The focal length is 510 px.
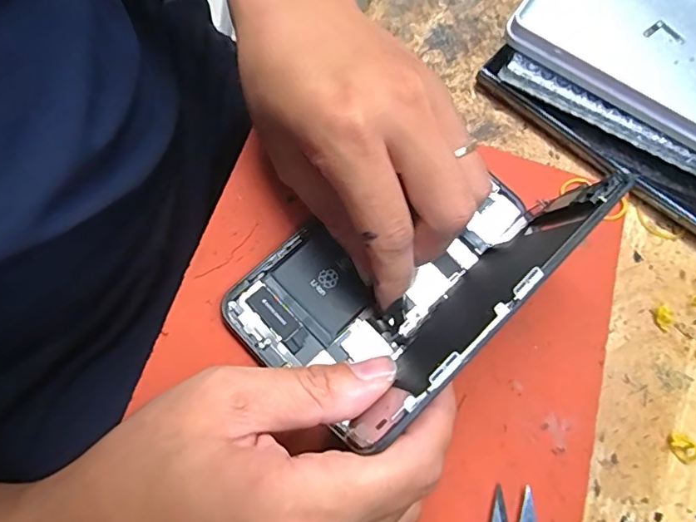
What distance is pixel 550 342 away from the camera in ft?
0.820

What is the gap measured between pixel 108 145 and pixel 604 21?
308mm

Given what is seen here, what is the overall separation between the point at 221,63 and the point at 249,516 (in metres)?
0.400

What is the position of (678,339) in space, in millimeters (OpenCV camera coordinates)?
(166, 39, 258)

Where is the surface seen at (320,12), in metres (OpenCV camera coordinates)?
(-0.012, -0.106, 0.220)

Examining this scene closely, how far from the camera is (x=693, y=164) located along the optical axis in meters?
0.269

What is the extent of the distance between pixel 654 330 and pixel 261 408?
0.203m

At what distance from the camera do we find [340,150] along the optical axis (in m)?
0.187

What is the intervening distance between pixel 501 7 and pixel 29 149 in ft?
0.938

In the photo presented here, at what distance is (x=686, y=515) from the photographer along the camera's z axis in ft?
0.754

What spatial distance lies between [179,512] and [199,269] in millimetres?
123

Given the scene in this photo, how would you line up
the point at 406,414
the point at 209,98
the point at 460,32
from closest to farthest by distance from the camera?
1. the point at 406,414
2. the point at 460,32
3. the point at 209,98

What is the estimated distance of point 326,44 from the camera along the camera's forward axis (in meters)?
0.208

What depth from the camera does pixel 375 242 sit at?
0.203 m

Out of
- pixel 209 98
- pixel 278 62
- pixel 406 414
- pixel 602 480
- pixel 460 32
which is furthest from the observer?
pixel 209 98

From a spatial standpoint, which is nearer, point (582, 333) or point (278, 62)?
point (278, 62)

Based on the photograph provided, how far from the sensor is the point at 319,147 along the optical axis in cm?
19.0

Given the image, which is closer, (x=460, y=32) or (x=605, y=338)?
(x=605, y=338)

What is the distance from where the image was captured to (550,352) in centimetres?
24.7

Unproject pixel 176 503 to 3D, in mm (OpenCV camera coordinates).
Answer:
(-50, 71, 151)

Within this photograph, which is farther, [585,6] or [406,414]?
[585,6]

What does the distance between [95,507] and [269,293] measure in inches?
4.36

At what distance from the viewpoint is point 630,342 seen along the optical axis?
0.257m
